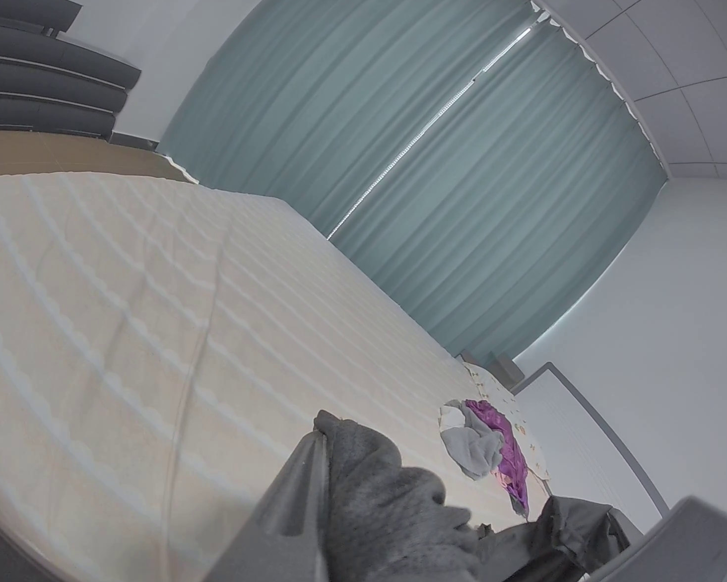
- Compute the depth of pixel column 389, row 223 in camera coordinates. I need it in m.
- Roughly 1.67 m.
- How far away from the viewer does pixel column 388, row 193 sit? I need it in m.
- 1.61 m from the camera.
- Could you figure out which of pixel column 471, row 446 and pixel column 440, row 376 is farther away?
- It would be pixel column 440, row 376.
- Is pixel column 327, row 212 less than 3.4 m out from the lens?
- Yes.
- How far away from the viewer does pixel column 558, row 246 sit? I need it in m.
- Estimated at 1.63 m.
- Work out how far pixel column 327, row 212 is from pixel column 430, row 319. I need it in m.
- Somewhere around 1.04 m.
